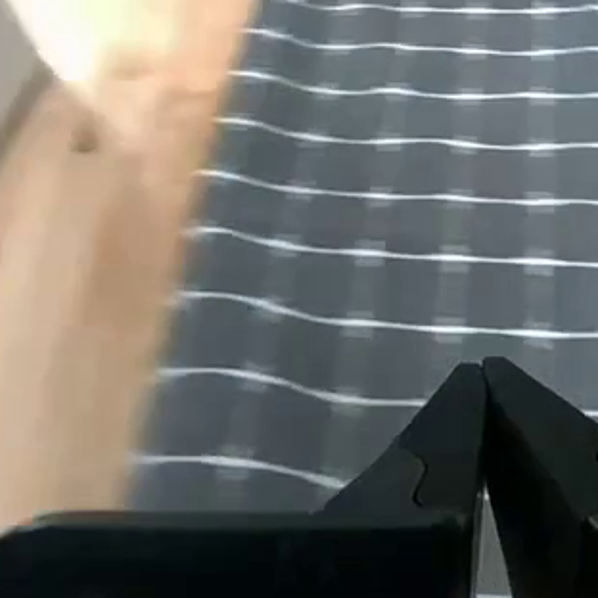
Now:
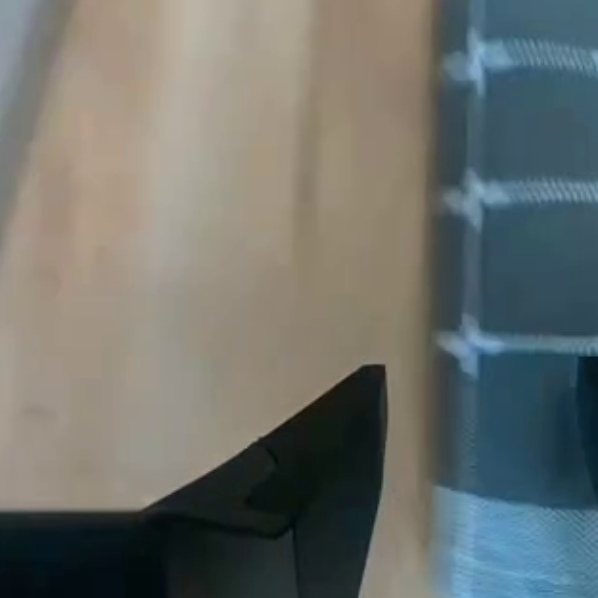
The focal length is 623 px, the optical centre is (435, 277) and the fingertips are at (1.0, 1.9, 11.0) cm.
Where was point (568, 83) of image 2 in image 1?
[245, 311]
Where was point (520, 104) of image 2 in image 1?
[217, 321]
